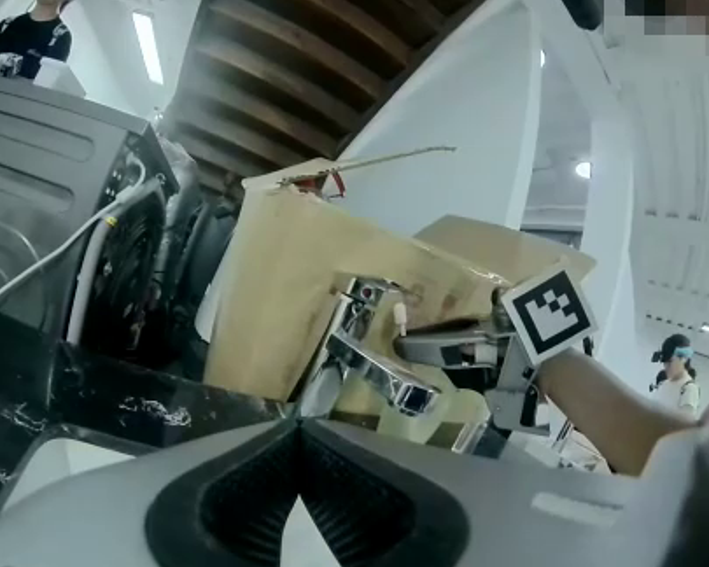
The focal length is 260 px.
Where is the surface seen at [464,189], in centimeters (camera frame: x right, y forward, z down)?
(43.1, 99.5, -35.8)

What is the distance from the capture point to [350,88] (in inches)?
56.39

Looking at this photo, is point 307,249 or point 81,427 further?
point 307,249

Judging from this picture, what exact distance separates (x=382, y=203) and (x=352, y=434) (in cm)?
142.5

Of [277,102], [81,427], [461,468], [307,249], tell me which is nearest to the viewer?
[461,468]

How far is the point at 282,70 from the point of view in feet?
4.364

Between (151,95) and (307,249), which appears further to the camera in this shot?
(151,95)

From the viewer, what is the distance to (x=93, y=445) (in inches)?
3.97

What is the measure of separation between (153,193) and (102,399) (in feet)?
1.793

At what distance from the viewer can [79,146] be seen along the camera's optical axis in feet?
0.858

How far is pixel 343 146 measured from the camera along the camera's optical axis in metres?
1.783

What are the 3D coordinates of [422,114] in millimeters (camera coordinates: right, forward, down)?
(420, 1404, -961)

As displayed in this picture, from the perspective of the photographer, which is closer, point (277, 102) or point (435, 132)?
point (435, 132)

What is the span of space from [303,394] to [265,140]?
1952mm

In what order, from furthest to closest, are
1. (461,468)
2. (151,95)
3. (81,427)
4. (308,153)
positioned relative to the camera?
(151,95)
(308,153)
(81,427)
(461,468)

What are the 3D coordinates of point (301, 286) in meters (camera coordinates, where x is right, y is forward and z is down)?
(-0.056, 0.281, 0.003)

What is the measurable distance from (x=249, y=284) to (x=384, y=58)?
65.47 inches

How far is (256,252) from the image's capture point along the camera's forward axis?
11.86 inches

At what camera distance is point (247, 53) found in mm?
1200

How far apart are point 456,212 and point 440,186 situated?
18.8 cm

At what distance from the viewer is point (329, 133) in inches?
68.94

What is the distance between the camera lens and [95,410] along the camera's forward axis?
0.119 meters

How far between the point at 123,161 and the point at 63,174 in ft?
0.348
